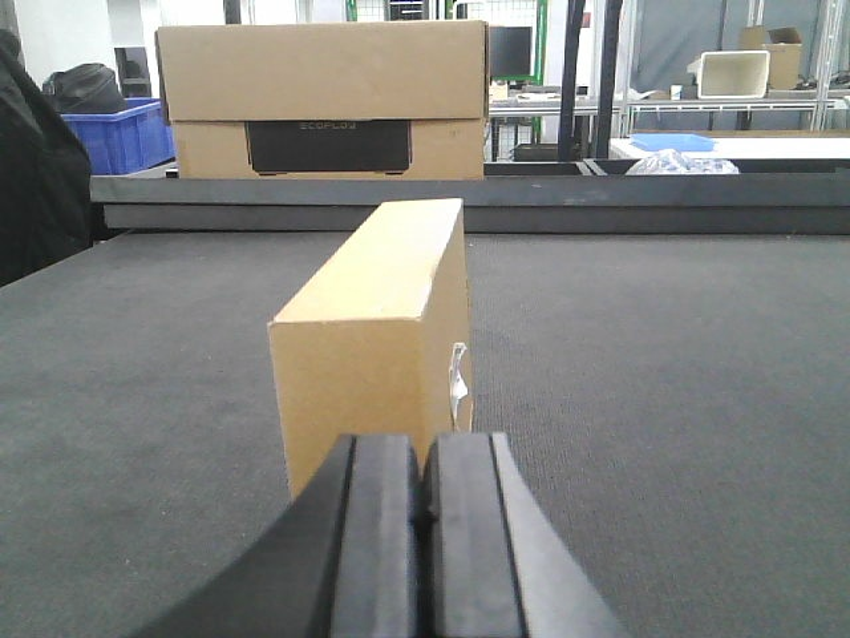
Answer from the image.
Question: Can the hand, opened 4 centimetres, get around the black rectangular panel at pixel (330, 148)? Yes or no?
Answer: no

Question: Next: overall length of the black rectangular panel at pixel (330, 148).
Answer: around 24.0 centimetres

Question: Now determine: the package at pixel (379, 334) or the black rectangular panel at pixel (330, 148), which is farther from the camera?
Answer: the black rectangular panel

Question: How far from the camera would you say the blue crate at pixel (113, 133) is?
Answer: around 159.0 centimetres

